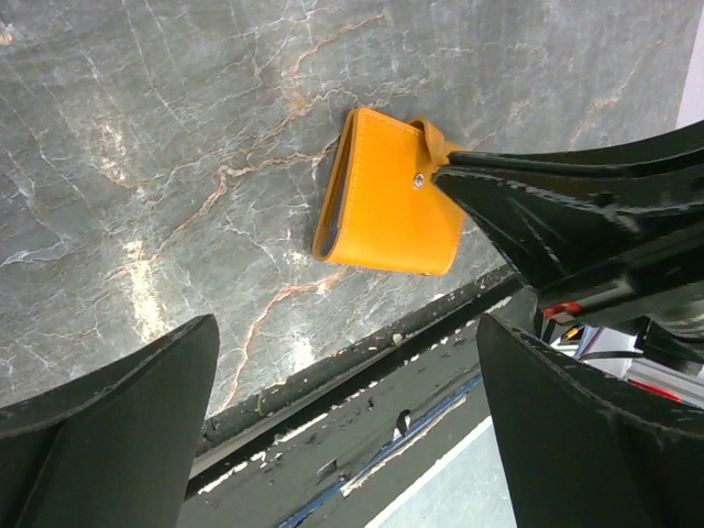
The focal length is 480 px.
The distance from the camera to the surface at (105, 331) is 0.176 m.
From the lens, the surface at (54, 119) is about 0.148 m away.
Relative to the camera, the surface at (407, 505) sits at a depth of 0.369 m.
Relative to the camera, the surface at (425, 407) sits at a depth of 0.355 m.
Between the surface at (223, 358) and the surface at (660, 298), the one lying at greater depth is the surface at (223, 358).
